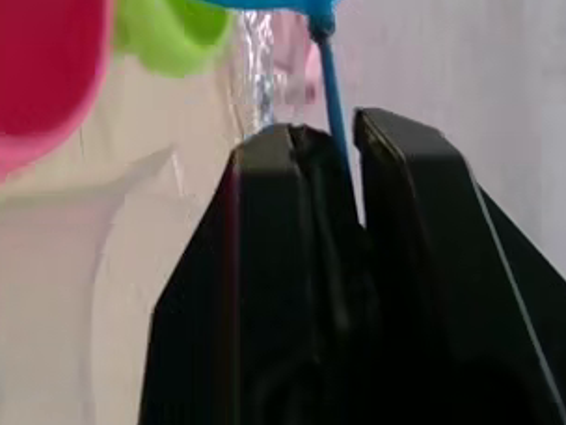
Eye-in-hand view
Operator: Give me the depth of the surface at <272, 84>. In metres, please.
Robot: ~0.558 metres
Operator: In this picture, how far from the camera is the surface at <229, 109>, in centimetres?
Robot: ~51.5 centimetres
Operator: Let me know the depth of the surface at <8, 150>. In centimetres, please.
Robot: ~14.3 centimetres
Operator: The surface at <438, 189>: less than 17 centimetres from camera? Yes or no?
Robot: Yes
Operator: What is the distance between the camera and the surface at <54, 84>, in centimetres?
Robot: ~16.7 centimetres
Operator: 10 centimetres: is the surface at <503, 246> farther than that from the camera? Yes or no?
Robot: No
